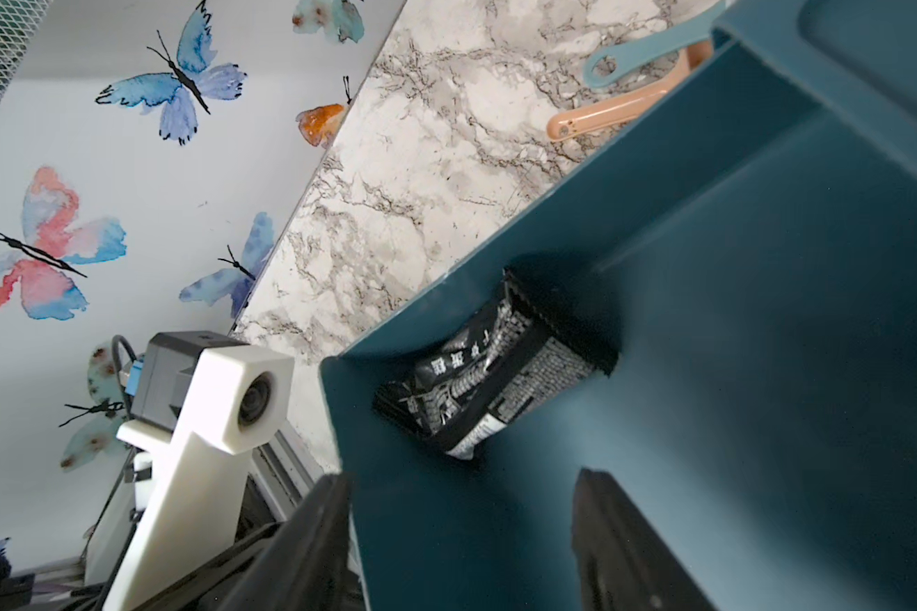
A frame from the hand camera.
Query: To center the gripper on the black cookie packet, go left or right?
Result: right
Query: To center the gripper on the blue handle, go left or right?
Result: right
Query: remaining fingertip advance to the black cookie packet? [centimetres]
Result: ~6.3cm
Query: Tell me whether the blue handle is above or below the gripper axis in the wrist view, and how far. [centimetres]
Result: up 4.9cm
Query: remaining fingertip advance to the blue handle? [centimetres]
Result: ~29.4cm
